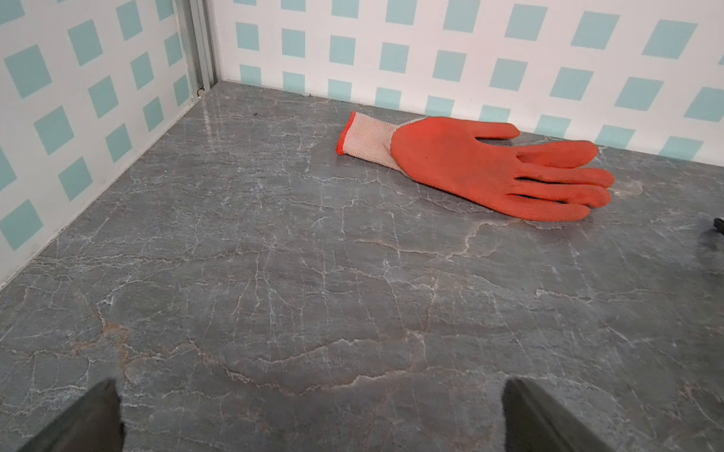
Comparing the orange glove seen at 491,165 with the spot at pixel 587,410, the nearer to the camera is the spot at pixel 587,410.
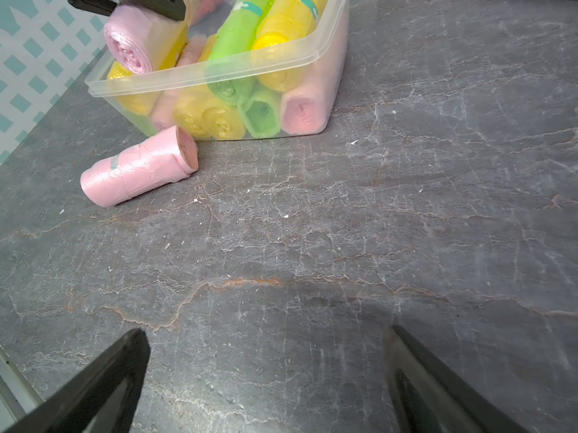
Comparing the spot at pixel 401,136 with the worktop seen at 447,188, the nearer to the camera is the worktop seen at 447,188.
